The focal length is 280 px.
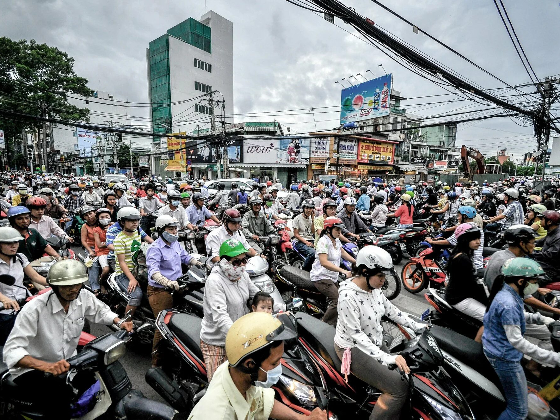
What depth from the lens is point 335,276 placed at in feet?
13.3

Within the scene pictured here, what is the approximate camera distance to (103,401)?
235cm

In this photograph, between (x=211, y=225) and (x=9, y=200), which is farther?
(x=9, y=200)

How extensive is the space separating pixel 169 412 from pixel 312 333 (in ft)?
4.62

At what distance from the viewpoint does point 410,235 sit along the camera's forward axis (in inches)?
295

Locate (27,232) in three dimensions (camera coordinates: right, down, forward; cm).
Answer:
(-384, 34, 428)

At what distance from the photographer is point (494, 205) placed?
32.9 feet

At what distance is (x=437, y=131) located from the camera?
190 feet

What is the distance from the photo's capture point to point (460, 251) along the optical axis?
11.4 ft

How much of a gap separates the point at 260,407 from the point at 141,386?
7.99 feet

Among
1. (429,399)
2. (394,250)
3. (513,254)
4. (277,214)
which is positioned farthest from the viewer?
(277,214)

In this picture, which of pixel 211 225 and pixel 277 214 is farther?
pixel 277 214

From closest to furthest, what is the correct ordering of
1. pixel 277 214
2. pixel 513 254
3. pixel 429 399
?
pixel 429 399 < pixel 513 254 < pixel 277 214

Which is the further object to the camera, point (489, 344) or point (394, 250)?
point (394, 250)

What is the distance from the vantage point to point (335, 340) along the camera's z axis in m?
2.50

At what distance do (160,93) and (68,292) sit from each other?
2355 inches

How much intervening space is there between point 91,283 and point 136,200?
8.67 m

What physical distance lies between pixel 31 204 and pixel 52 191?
460 cm

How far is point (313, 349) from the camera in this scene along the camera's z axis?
2.82 meters

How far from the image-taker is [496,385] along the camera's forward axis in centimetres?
249

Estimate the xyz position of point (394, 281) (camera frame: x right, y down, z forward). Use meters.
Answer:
(2.37, 1.47, 5.74)

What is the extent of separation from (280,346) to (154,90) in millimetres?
63395

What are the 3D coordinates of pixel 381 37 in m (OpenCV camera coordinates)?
(2.15, -3.65, 5.87)
